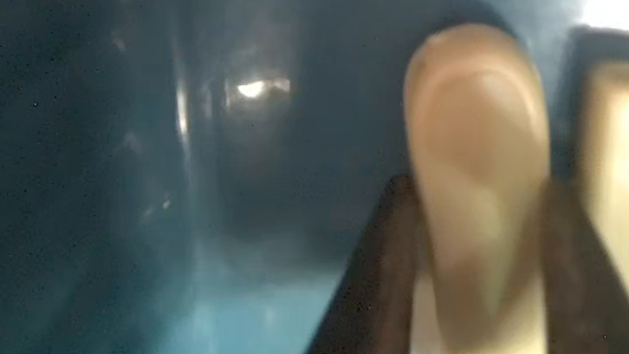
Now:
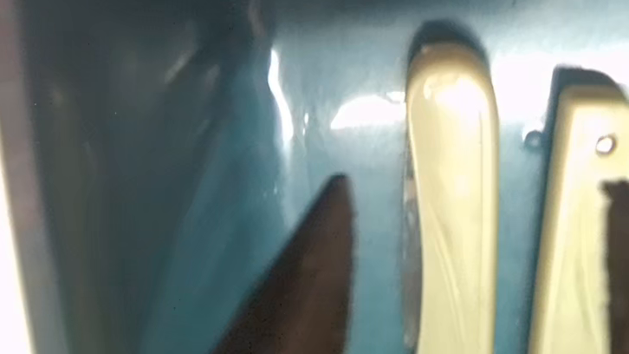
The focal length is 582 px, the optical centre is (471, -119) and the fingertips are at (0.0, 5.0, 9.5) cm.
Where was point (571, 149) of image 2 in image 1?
[614, 159]
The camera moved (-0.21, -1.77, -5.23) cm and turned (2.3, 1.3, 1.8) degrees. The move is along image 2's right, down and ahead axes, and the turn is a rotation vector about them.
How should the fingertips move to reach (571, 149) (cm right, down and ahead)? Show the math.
Match in image 1: (614, 159)
Lens distortion: small
Without the rotation = (614, 159) rotated by (-2.3, -1.3, -1.8) degrees = (612, 182)
Disparity in x = 612 - 571 = 41 px
Pixels from centre = 612 - 471 = 141 px
Depth = (focal length × move right - pixels from centre × move ahead) / disparity = (582 × (-0.21) - 141 × (-5.23)) / 41 = (-122.22 - (-737.43)) / 41 = 615.21 / 41 = 15.0 cm
Right of the camera ≈ 2.6 cm
Down from the camera ≈ 6.5 cm
From the fingertips = (right, down, depth) - fingertips = (2.6, 6.5, 15.0) - (0.0, 5.0, 9.5) = (2.6, 1.5, 5.5) cm
If I closed now, would that point be between the fingertips? no
